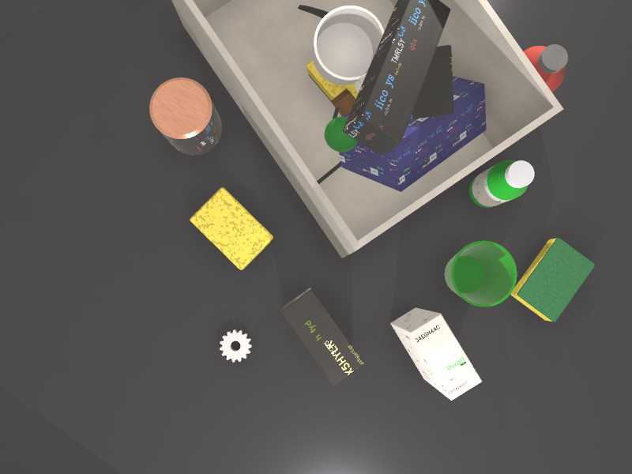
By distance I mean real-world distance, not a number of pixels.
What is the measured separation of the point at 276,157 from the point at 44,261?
0.335 m

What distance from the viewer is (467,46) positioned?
79.2 centimetres

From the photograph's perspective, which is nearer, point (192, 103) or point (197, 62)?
point (192, 103)

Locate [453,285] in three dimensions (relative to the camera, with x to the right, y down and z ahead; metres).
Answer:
(0.165, 0.059, 0.816)

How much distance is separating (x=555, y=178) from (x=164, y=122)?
1.702ft

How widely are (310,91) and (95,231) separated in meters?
0.340

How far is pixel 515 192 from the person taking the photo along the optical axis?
0.796m

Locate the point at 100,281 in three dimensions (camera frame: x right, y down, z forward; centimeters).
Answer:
(-28.3, 5.9, 89.1)

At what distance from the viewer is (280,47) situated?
91.4cm

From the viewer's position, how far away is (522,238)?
2.980 ft

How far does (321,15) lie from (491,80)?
0.854 feet

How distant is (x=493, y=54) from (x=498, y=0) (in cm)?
22.8

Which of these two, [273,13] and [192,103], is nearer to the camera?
[192,103]

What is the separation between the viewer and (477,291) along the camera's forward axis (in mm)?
888

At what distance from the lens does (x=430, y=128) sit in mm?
770

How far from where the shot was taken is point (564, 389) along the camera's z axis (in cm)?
89.7

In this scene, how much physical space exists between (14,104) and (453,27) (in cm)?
57.8

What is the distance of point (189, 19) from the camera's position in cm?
77.5

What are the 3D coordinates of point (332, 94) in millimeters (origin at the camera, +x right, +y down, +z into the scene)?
(21, -184, 871)

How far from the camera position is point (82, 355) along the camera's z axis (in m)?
0.884

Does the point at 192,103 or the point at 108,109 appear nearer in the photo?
the point at 192,103
